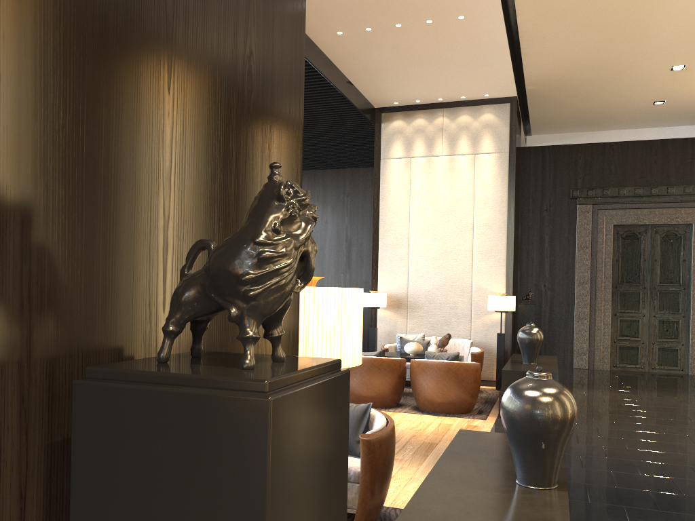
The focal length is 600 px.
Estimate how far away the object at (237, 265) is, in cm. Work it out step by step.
Opposite edges: (279, 163), (158, 362)
Real span ~ 27.7 cm
Span in pixels = sqrt((279 - 158)**2 + (362 - 163)**2) = 233 px
Depth = focal length * real span / span in pixels = 600 * 27.7 / 233 = 71.3 cm
